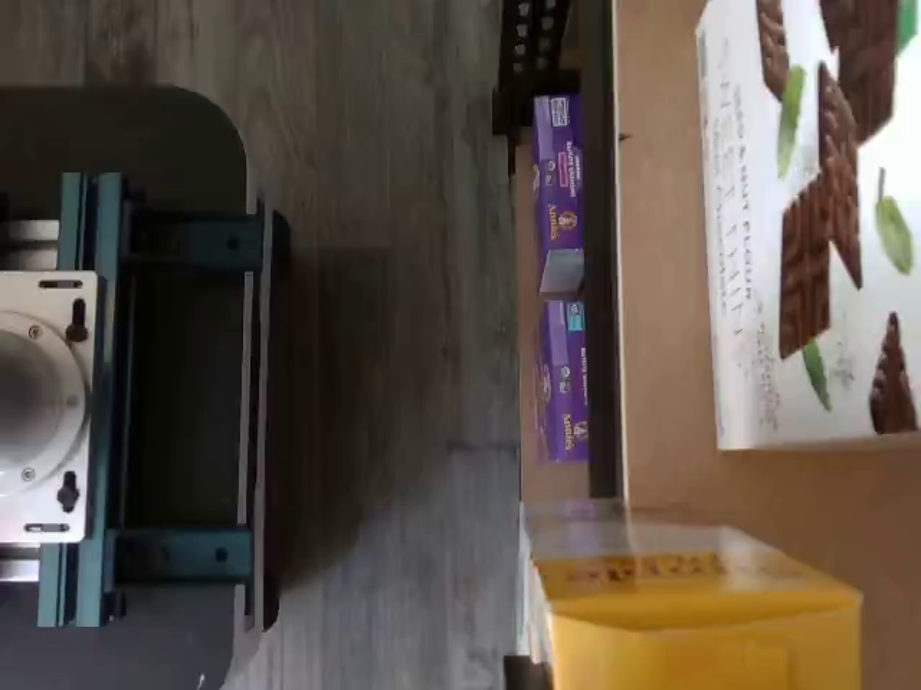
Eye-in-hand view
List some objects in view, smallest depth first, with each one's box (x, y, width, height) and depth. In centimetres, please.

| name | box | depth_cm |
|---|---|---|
| purple box | [537, 300, 52, 161] | 73.0 |
| purple box | [534, 95, 50, 200] | 76.0 |

